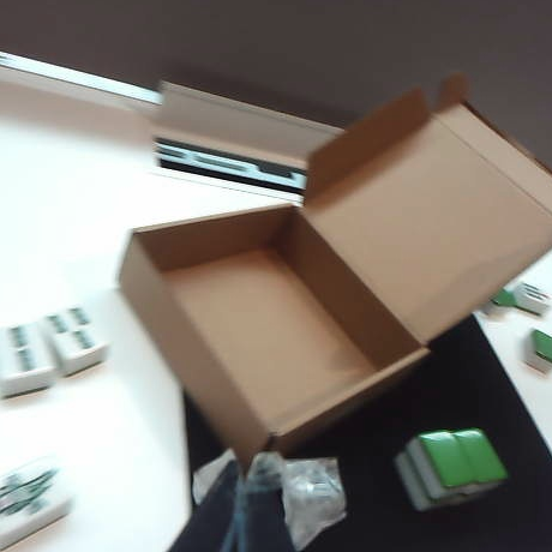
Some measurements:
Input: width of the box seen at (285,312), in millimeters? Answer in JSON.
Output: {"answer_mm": 207}
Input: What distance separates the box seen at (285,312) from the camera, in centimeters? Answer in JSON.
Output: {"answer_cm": 52}
